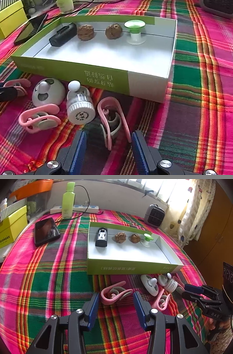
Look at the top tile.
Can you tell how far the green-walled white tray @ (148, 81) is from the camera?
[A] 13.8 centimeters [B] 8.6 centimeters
A
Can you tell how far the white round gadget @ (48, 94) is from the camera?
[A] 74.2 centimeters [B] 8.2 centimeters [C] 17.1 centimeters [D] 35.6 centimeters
C
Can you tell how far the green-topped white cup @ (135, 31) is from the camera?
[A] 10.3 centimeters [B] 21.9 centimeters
B
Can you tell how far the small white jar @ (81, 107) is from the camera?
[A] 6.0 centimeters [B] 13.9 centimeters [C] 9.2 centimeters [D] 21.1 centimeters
B
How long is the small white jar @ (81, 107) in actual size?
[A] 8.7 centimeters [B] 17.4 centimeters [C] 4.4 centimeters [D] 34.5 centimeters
C
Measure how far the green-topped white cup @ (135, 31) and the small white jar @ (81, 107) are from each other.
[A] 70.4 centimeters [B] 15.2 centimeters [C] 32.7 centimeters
B
